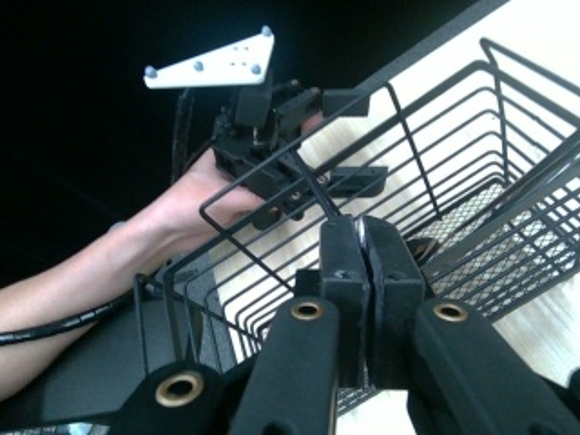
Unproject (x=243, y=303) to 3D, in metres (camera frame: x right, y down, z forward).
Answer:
(-0.040, 0.076, 0.350)

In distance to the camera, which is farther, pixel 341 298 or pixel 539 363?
pixel 539 363

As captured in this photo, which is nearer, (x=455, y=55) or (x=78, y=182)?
(x=455, y=55)

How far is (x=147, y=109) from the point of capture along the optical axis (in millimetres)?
1055

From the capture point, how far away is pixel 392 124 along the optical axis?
196 mm

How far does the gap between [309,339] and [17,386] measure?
1.295 feet

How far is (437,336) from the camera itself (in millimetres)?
63

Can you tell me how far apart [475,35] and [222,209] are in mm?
303

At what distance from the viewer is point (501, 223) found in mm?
144

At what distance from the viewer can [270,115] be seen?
309 millimetres

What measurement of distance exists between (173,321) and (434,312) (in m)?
0.16

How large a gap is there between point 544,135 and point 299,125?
193 millimetres

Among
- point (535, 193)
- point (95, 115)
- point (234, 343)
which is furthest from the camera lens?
point (95, 115)

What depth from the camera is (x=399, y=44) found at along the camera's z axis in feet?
3.62

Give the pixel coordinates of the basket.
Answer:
(439,207)

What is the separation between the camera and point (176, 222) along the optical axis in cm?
31.8

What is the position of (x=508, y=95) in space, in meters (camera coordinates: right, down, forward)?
(0.187, -0.105, 0.325)

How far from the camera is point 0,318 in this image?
1.123ft
